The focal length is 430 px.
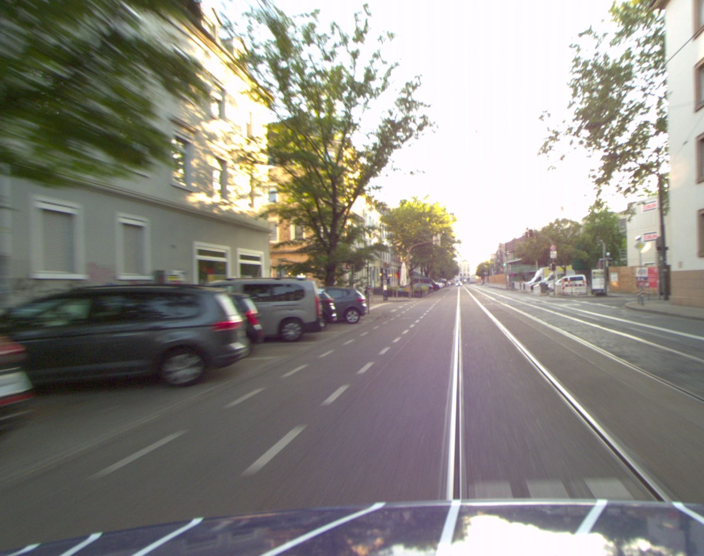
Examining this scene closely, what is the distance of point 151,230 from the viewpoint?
1717cm

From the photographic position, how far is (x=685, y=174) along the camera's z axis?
16.6 metres

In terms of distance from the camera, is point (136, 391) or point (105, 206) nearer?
point (136, 391)

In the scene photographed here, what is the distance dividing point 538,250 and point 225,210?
43751 millimetres

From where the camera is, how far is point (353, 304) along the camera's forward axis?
59.7ft

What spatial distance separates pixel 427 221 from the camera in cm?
5121

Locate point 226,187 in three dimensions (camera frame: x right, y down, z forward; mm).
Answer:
(-5317, -4139, 21964)

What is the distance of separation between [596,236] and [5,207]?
6970cm

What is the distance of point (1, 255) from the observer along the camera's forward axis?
12.2 metres

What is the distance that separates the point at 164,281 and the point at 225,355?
10117mm

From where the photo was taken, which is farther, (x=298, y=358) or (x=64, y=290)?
(x=64, y=290)

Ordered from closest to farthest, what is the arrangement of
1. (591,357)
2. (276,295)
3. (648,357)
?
(648,357) < (591,357) < (276,295)

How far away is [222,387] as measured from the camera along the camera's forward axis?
8.17m

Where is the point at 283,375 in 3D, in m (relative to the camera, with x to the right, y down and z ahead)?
(-1.18, 1.92, 8.95)

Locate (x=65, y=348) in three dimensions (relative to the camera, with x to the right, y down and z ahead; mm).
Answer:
(-3903, 1031, 7370)

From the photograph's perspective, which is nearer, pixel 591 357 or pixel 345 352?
pixel 591 357

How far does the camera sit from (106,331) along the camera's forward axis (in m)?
7.60

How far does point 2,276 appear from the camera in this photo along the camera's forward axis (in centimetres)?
1226

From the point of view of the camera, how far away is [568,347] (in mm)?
9367

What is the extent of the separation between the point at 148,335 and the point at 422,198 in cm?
6411

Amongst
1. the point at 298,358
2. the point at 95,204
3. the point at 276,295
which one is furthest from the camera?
the point at 95,204

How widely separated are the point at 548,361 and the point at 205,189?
54.4 feet

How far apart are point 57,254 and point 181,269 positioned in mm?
4876
